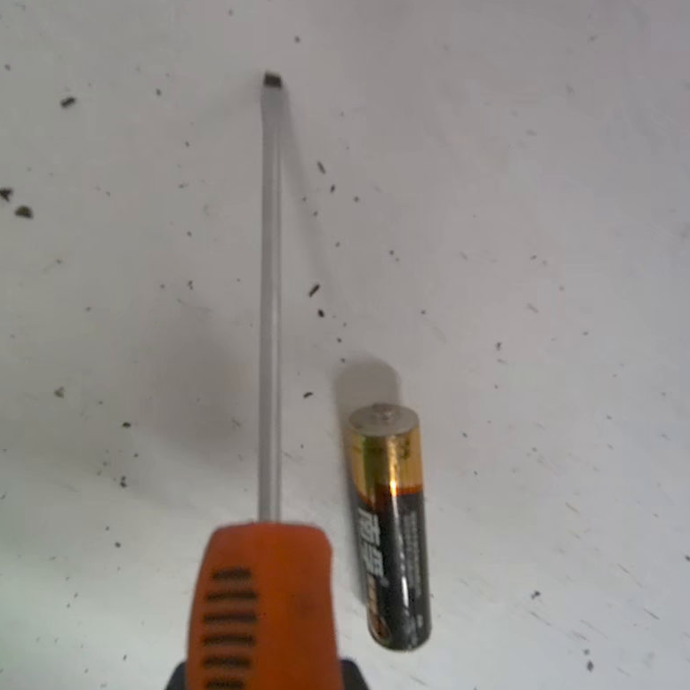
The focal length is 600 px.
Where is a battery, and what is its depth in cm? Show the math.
Pixel: (389, 526)
Edges: (378, 403), (401, 651)
Span in pixels = √((401 − 378)² + (651 − 403)²) = 249 px
Physical span ≈ 5.2 cm
Distance = focal length × physical span / span in pixels = 600 × 5.2 / 249 = 12.5 cm
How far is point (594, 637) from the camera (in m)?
0.151
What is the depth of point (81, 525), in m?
0.124
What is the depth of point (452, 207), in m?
0.118
